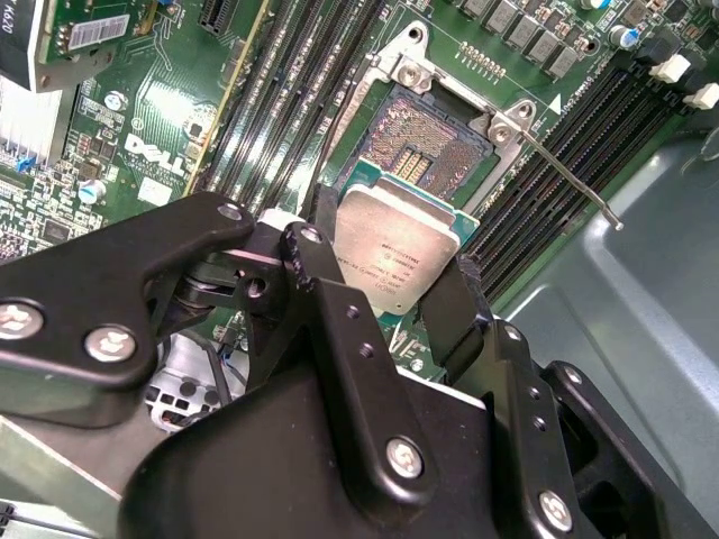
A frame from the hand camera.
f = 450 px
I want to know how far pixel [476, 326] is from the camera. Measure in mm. 126 millimeters
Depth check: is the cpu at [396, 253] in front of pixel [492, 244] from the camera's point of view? yes
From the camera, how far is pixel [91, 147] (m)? 0.191 meters
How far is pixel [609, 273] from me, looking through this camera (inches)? 7.7 inches
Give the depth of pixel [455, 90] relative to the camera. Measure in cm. 17.3 centimeters
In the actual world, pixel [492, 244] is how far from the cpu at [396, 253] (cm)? 8.7 centimeters
